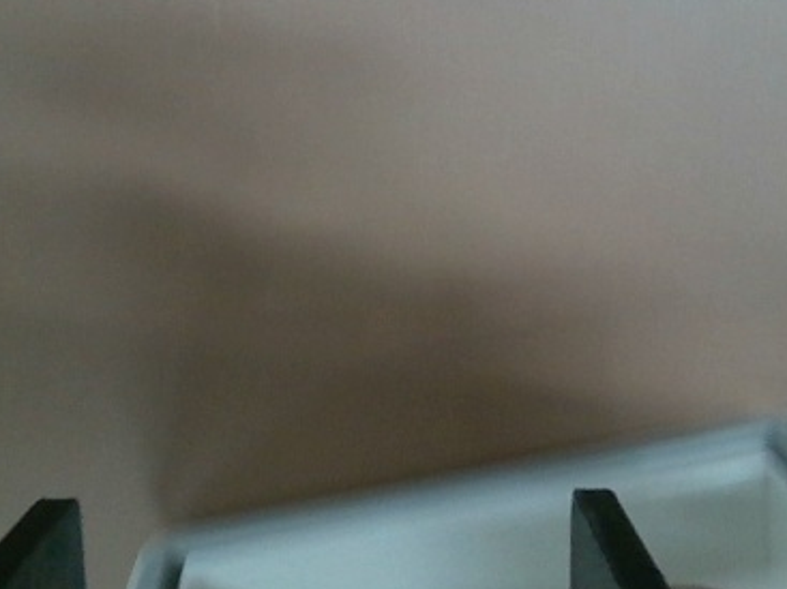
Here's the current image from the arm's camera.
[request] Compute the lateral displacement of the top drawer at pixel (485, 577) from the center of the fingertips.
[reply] 0.052 meters right
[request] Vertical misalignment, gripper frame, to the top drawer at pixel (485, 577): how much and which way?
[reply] 0.110 meters down
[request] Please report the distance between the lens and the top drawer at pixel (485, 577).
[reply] 0.343 meters
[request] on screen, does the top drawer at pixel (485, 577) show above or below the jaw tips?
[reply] below
